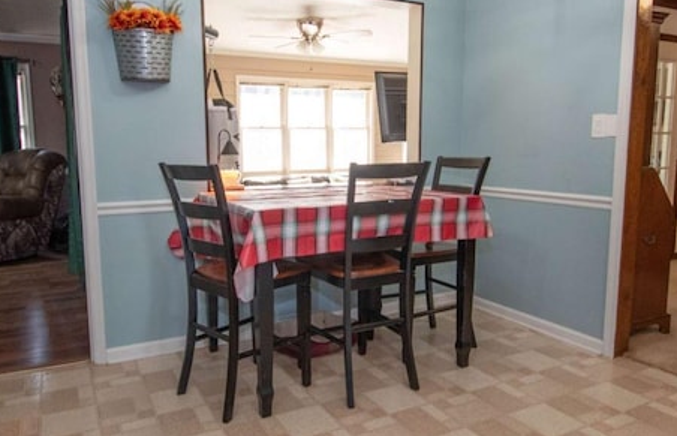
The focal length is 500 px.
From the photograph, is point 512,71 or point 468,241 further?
point 512,71

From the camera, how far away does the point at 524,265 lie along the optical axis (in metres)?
3.18

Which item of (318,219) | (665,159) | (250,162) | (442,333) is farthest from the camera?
(250,162)

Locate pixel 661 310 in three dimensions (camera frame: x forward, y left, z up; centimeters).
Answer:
(302, -182, -52)

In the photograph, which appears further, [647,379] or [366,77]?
[366,77]

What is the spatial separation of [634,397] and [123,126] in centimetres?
265

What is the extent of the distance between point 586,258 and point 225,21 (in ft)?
13.9

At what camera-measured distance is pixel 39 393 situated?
7.27ft

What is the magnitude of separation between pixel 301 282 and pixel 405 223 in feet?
1.72

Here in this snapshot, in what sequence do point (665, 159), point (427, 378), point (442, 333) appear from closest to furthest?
point (427, 378) → point (442, 333) → point (665, 159)

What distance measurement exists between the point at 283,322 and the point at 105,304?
40.1 inches

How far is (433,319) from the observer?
3.09 meters

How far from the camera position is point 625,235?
2.63m

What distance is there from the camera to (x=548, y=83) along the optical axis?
292 cm

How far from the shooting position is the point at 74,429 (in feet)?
6.39

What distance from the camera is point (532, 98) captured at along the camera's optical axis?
3.03 metres

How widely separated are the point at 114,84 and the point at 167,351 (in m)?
1.42

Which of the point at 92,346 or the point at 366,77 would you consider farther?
the point at 366,77

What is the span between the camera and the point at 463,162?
2.72 meters

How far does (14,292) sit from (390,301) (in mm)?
2833

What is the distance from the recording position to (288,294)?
300 cm

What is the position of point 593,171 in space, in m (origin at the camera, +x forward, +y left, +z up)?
(2.73, -1.33, 0.25)

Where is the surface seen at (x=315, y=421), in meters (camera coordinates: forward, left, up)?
(2.04, 0.10, -0.81)
